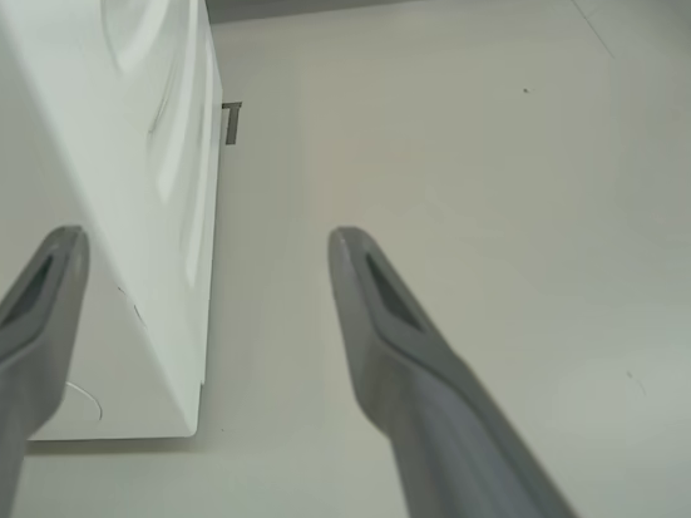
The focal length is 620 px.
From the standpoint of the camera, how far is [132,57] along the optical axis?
1.074 ft

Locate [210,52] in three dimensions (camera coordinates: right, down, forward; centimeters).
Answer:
(-14.6, -22.8, 65.4)

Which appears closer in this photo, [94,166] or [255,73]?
[94,166]

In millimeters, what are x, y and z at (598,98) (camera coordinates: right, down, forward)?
(244, -161, 687)

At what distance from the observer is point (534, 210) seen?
0.583 meters

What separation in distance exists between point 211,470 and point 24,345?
1.214 ft

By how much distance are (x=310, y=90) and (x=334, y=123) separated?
69 millimetres

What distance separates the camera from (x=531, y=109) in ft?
2.237

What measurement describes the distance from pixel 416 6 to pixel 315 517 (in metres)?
0.675

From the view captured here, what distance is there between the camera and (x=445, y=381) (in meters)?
0.084

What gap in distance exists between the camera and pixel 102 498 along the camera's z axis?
0.397 metres

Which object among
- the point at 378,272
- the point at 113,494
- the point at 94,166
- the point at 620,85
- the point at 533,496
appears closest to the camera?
the point at 533,496

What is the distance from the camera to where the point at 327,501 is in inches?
15.92

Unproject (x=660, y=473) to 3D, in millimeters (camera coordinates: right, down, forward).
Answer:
(181, 127, 423)

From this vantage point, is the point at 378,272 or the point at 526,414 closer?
the point at 378,272

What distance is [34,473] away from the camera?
40.8 centimetres

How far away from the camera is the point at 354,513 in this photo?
15.71 inches

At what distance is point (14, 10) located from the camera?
0.604ft

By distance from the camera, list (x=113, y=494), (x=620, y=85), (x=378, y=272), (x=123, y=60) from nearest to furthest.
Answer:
(x=378, y=272) → (x=123, y=60) → (x=113, y=494) → (x=620, y=85)

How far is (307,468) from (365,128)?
37.9cm

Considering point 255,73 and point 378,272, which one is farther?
point 255,73

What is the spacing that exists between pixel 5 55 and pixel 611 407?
42.0 centimetres

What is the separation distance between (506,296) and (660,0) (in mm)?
506
